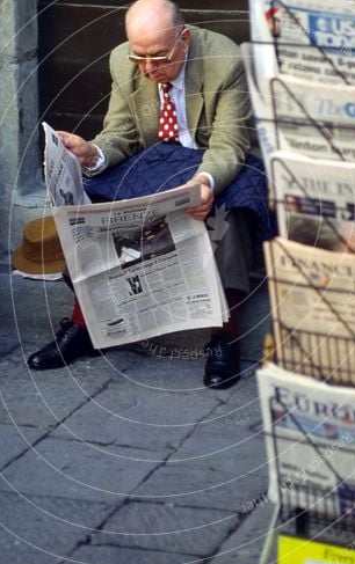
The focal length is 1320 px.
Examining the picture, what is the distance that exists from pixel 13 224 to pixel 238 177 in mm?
1258

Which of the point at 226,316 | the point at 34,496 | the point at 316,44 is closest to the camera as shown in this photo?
the point at 316,44

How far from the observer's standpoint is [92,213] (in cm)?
394

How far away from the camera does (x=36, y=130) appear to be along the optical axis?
5.22m

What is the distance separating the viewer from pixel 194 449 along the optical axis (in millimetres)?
3728

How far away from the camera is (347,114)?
2380mm

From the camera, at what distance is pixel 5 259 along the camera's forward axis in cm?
511

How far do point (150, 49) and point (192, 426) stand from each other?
45.8 inches

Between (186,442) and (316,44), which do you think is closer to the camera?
(316,44)

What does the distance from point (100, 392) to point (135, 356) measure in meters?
0.31

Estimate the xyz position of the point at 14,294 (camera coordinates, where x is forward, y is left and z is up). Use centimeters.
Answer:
(485, 60, -5)

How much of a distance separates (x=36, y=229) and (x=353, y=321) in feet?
7.66

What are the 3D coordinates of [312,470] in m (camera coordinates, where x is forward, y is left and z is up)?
(2.56, -0.26, -0.37)

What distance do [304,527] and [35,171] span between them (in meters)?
2.83

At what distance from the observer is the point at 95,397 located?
13.5 feet

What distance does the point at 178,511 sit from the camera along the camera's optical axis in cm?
335

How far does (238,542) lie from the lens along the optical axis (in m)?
3.18

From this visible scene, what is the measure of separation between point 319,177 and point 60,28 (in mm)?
2914

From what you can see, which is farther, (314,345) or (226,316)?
(226,316)

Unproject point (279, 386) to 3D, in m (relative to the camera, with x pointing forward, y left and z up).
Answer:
(2.50, -0.19, -0.20)

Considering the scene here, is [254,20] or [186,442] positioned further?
[186,442]

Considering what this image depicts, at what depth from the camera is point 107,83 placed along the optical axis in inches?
199

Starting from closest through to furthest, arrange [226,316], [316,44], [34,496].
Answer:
1. [316,44]
2. [34,496]
3. [226,316]
